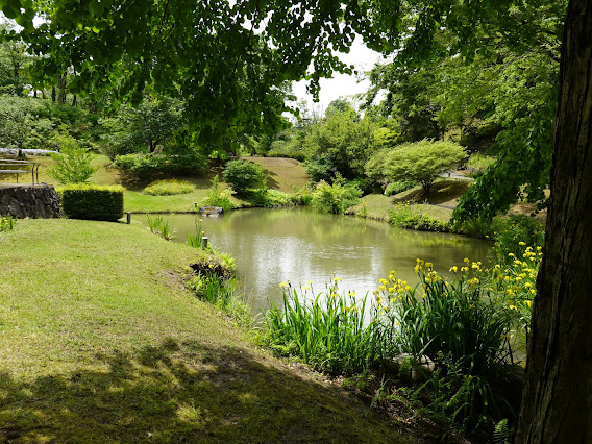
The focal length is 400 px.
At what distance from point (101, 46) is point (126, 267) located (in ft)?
15.0

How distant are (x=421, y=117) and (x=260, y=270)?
20.2m

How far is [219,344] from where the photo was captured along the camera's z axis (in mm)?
4193

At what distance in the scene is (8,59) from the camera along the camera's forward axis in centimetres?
3225

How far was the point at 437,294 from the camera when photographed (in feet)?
14.1

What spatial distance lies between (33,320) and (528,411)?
4139 mm

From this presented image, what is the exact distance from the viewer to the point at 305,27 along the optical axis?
3.64 metres

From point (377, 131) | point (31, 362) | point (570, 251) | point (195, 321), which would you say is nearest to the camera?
point (570, 251)

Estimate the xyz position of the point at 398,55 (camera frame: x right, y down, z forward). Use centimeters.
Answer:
(125, -203, 487)

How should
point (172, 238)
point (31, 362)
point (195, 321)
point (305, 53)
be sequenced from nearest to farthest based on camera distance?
1. point (31, 362)
2. point (305, 53)
3. point (195, 321)
4. point (172, 238)

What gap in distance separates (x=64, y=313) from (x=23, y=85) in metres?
39.9

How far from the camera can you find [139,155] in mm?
27298

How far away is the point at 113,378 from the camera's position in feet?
9.56

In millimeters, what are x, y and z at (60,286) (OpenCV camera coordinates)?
(-3016, 823, 5003)

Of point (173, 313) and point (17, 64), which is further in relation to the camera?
point (17, 64)

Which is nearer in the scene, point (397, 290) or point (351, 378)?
point (351, 378)

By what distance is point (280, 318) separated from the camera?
16.1 feet

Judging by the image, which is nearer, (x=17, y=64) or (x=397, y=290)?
(x=397, y=290)

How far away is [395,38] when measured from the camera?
15.2 ft

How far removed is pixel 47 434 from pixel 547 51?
10213mm

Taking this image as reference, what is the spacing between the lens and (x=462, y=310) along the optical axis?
13.2ft

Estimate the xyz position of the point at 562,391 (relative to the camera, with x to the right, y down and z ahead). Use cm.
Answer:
(101, 65, 154)

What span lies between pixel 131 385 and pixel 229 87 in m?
2.42
